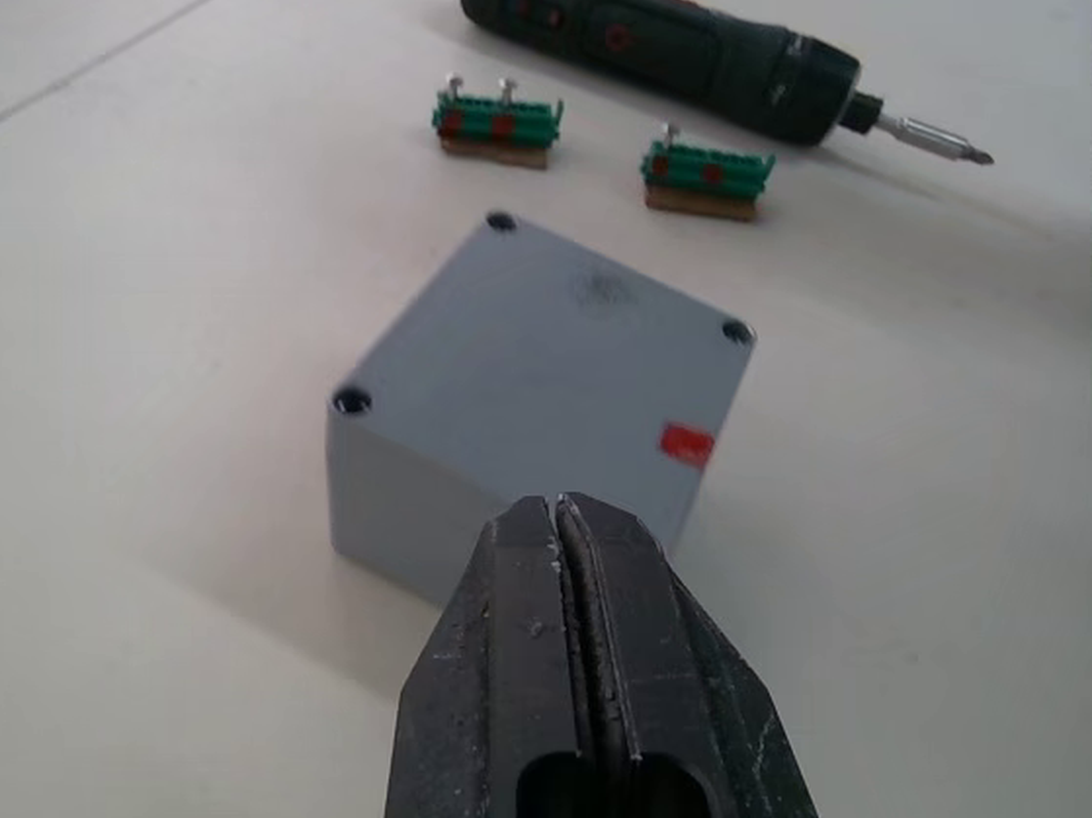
> Determine whether the lid at x=587, y=346 is narrower than 0.2 meters.
yes
> Which is closer to the camera if you compare the lid at x=587, y=346 and the electric screwdriver at x=676, y=63?
lid
